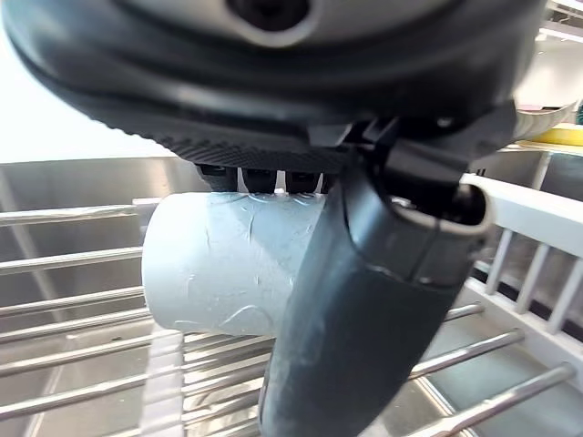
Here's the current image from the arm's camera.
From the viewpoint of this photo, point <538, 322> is 163 mm away.
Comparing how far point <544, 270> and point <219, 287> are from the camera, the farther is point <544, 270>.
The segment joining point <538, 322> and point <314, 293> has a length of 174 mm.
